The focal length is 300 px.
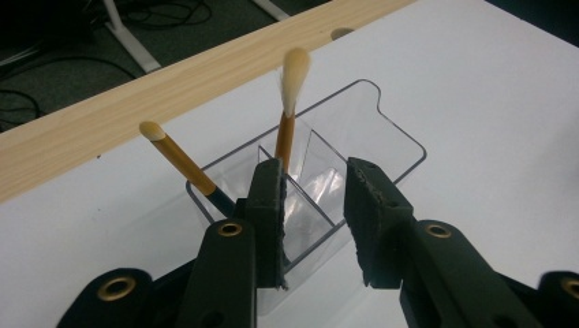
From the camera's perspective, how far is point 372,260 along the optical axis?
0.080 metres

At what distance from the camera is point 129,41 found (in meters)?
1.305

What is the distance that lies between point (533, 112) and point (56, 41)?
1.678 meters

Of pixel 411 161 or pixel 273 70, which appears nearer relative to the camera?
pixel 411 161

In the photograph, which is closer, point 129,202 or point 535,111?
point 129,202

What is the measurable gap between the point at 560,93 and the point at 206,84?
434 millimetres

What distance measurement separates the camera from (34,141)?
0.910ft

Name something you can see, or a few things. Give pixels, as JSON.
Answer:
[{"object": "clear plastic divided organizer", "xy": [381, 129]}]

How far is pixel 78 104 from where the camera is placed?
0.307 meters

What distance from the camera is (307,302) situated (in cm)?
20.5

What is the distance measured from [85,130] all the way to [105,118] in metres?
0.022

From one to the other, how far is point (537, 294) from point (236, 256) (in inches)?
2.45

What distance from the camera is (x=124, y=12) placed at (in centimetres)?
146.3

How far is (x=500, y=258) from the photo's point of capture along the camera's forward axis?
0.780 ft

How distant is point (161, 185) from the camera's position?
0.242 metres

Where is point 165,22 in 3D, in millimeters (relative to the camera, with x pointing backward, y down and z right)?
(-1456, -700, -612)

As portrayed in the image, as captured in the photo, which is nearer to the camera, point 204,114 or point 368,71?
point 204,114

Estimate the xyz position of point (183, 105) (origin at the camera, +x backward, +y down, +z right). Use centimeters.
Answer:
(-32.2, -6.3, -11.6)
